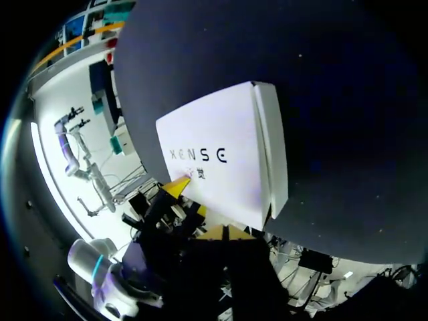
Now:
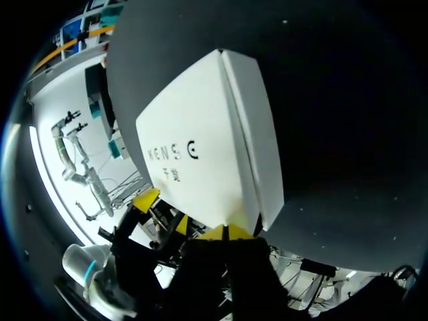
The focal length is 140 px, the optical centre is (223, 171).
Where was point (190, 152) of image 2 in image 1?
[219, 156]
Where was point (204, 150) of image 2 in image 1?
[233, 157]
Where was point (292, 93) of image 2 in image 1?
[299, 114]
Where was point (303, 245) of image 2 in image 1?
[303, 234]
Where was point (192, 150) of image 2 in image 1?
[222, 155]
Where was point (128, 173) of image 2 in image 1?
[130, 169]
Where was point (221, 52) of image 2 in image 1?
[253, 85]
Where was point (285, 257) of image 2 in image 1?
[284, 253]
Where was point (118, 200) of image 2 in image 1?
[120, 196]
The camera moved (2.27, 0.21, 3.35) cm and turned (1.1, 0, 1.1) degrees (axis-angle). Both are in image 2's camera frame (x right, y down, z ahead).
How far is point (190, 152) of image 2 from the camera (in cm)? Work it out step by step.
Same point in image 1: (219, 156)
Lens distortion: small
Without the rotation = (219, 156) rotated by (-1.1, 0, -1.1) degrees = (219, 159)
Parallax in x = 219 - 190 = 29 px
Pixels from centre = 219 - 223 = -4 px
Depth = (focal length · move right - pixels from centre · move ahead) / parallax = (140 · 2.27 - (-4) · 3.35) / 29 = (317.8 - (-13.4)) / 29 = 331.2 / 29 = 11.4 cm
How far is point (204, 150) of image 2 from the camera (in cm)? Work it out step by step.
Same point in image 1: (233, 157)
Lens distortion: small
Without the rotation = (233, 157) rotated by (-1.1, 0, -1.1) degrees = (233, 160)
Parallax in x = 233 - 204 = 29 px
Pixels from centre = 233 - 223 = 10 px
Depth = (focal length · move right - pixels from centre · move ahead) / parallax = (140 · 2.27 - 10 · 3.35) / 29 = (317.8 - 33.5) / 29 = 284.3 / 29 = 9.8 cm
